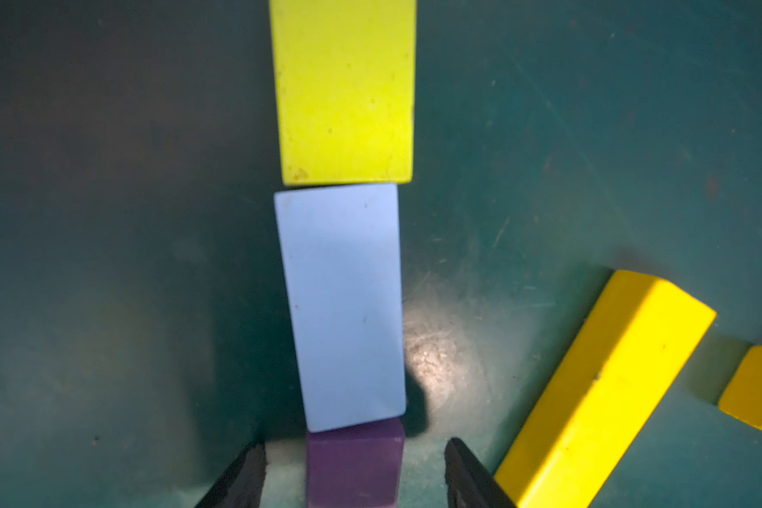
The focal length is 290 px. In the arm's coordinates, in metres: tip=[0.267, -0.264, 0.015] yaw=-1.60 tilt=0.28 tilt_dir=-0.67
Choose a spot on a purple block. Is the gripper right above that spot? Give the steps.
Purple block: pixel (354, 471)
Spot straight below the gripper: (354, 439)
Error right in the image ≈ -0.002 m
Error up in the image ≈ 0.001 m
Image right, in the arm's axes = (cos(yaw), sin(yaw)) = (cos(-1.60), sin(-1.60)) = (-0.029, -1.000)
Image up, in the arm's axes = (-sin(yaw), cos(yaw)) = (1.000, -0.029)
Move = error right × image right + error up × image up = -0.002 × (-0.029, -1.000) + 0.001 × (1.000, -0.029) = (0.001, 0.002) m
Goal = tip + move = (0.267, -0.264) + (0.001, 0.002) = (0.268, -0.262) m
Length of the move = √(0.001² + 0.002²) = 0.002 m
Lined up (within 0.02 m)? 0.002 < 0.02, so yes
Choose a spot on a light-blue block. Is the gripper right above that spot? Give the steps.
Light-blue block: pixel (343, 304)
Spot straight below the gripper: (354, 439)
Error right in the image ≈ -0.004 m
Error up in the image ≈ 0.048 m
Image right, in the arm's axes = (cos(yaw), sin(yaw)) = (cos(-1.60), sin(-1.60)) = (-0.029, -1.000)
Image up, in the arm's axes = (-sin(yaw), cos(yaw)) = (1.000, -0.029)
Move = error right × image right + error up × image up = -0.004 × (-0.029, -1.000) + 0.048 × (1.000, -0.029) = (0.048, 0.003) m
Goal = tip + move = (0.267, -0.264) + (0.048, 0.003) = (0.315, -0.261) m
Length of the move = √(0.048² + 0.003²) = 0.048 m
Lined up (within 0.02 m)? 0.048 ≥ 0.02, so no
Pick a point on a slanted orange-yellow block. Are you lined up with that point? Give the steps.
Slanted orange-yellow block: pixel (603, 393)
Spot straight below the gripper: (354, 439)
Error right in the image ≈ 0.082 m
Error up in the image ≈ 0.012 m
Image right, in the arm's axes = (cos(yaw), sin(yaw)) = (cos(-1.60), sin(-1.60)) = (-0.029, -1.000)
Image up, in the arm's axes = (-sin(yaw), cos(yaw)) = (1.000, -0.029)
Move = error right × image right + error up × image up = 0.082 × (-0.029, -1.000) + 0.012 × (1.000, -0.029) = (0.010, -0.082) m
Goal = tip + move = (0.267, -0.264) + (0.010, -0.082) = (0.277, -0.346) m
Length of the move = √(0.010² + (-0.082)²) = 0.083 m
Lined up (within 0.02 m)? 0.083 ≥ 0.02, so no
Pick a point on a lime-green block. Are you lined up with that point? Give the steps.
Lime-green block: pixel (345, 90)
Spot straight below the gripper: (354, 439)
Error right in the image ≈ -0.004 m
Error up in the image ≈ 0.092 m
Image right, in the arm's axes = (cos(yaw), sin(yaw)) = (cos(-1.60), sin(-1.60)) = (-0.029, -1.000)
Image up, in the arm's axes = (-sin(yaw), cos(yaw)) = (1.000, -0.029)
Move = error right × image right + error up × image up = -0.004 × (-0.029, -1.000) + 0.092 × (1.000, -0.029) = (0.092, 0.001) m
Goal = tip + move = (0.267, -0.264) + (0.092, 0.001) = (0.359, -0.263) m
Length of the move = √(0.092² + 0.001²) = 0.092 m
Lined up (within 0.02 m)? 0.092 ≥ 0.02, so no
